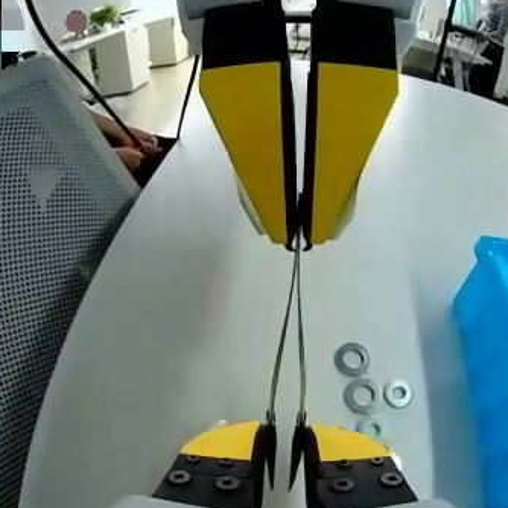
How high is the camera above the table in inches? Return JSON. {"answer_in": 6.1}
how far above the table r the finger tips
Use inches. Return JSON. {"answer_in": 0.7}
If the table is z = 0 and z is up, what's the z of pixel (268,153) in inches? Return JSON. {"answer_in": 4.6}
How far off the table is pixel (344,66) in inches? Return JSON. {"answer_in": 5.4}
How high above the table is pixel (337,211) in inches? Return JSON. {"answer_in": 4.2}
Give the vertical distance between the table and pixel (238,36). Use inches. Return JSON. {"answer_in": 5.6}
